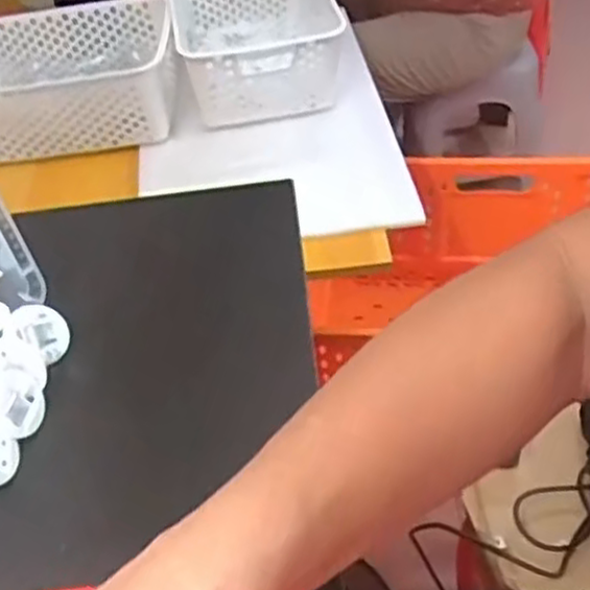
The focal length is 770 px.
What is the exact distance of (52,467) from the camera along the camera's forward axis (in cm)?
37.5

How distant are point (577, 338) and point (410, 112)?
1.262 m

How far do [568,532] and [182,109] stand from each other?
0.658 metres

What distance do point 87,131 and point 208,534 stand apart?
2.729 ft

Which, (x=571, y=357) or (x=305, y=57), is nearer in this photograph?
(x=571, y=357)

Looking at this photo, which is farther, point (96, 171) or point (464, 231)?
point (464, 231)

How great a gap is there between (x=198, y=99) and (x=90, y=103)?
0.134 meters

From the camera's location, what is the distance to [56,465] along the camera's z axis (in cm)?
37.7

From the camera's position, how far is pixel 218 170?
37.23 inches

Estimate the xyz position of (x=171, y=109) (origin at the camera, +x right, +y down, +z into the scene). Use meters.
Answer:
(-0.155, -0.234, 0.959)

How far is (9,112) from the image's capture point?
93.5 cm

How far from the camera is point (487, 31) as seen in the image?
1.394 metres

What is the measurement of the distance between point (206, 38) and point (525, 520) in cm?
79.0

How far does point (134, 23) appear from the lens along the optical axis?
1043 mm

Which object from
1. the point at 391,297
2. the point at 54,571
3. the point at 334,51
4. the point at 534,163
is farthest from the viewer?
the point at 391,297

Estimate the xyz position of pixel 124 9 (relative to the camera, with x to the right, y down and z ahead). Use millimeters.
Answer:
(-231, -386, 1033)

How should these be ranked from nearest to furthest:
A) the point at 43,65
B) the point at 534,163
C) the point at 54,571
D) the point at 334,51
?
the point at 54,571 → the point at 334,51 → the point at 43,65 → the point at 534,163

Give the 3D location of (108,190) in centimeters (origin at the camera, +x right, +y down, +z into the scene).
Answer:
(-22.9, -12.8, 93.7)

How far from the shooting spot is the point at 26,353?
0.394 metres

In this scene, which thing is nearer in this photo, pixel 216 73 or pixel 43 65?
pixel 216 73

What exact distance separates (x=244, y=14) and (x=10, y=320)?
2.844 ft

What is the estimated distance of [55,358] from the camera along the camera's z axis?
1.331 feet

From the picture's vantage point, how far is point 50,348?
406 millimetres
